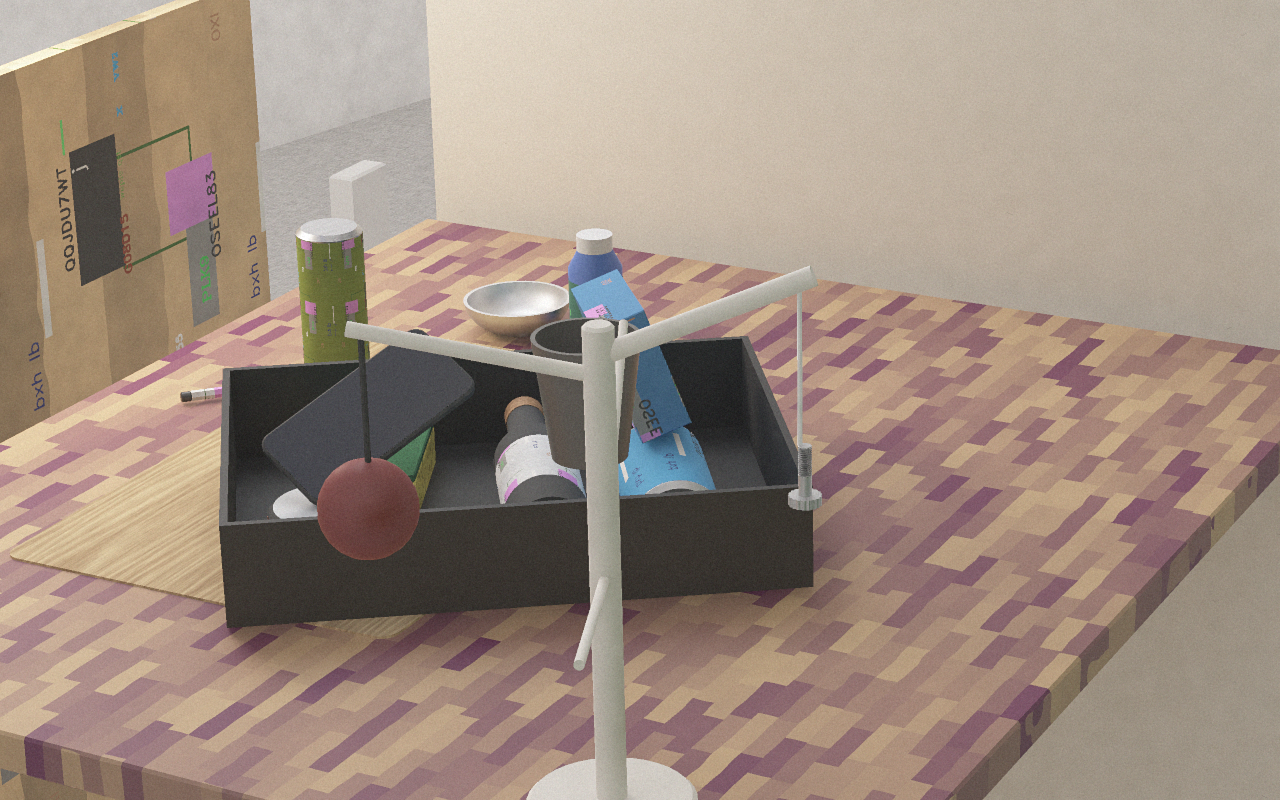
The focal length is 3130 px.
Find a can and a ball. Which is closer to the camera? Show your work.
Can: at (331, 288), depth ≈ 247.6 cm
Ball: at (368, 509), depth ≈ 177.0 cm
Depths: 177.0 < 247.6
Closer: ball
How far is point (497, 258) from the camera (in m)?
2.83
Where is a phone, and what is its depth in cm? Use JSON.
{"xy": [393, 409], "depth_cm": 223.6}
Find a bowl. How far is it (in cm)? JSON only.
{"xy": [516, 306], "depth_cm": 267.8}
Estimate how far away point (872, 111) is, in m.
2.71
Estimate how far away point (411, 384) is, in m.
2.25
